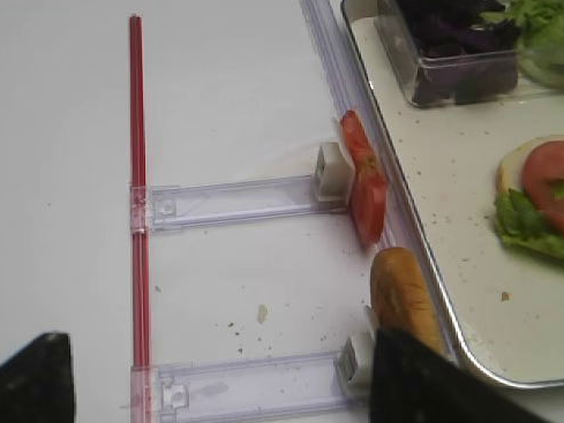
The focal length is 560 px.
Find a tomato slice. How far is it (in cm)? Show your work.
Location: (370, 186)
Endpoints: (360, 120), (374, 243)
Span in the image = √((374 - 360)² + (243 - 120)²) = 124 px
Physical span ≈ 8.4 cm
Depth = focal length · physical span / span in the image = 560 · 8.4 / 124 = 37.9 cm
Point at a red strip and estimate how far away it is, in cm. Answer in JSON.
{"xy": [140, 240], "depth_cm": 39.4}
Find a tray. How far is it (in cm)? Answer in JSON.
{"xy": [511, 306], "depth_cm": 35.3}
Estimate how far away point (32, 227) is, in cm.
40.3
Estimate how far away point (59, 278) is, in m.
0.379
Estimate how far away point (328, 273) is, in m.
0.372
